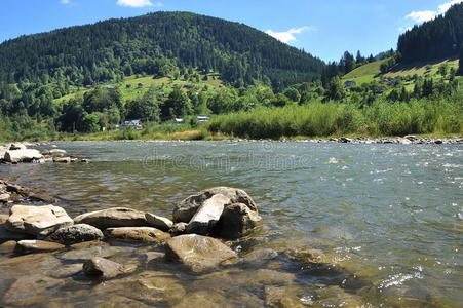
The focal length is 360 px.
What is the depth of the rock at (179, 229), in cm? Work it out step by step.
Edges: (170, 230), (187, 226)
True size ≈ 39.2 cm
Size in the image = sqrt((187 - 170)^2 + (230 - 226)^2) = 17 px
Distance from the camera = focal length * true size / size in the image = 360 * 39.2 / 17 = 830.1 cm
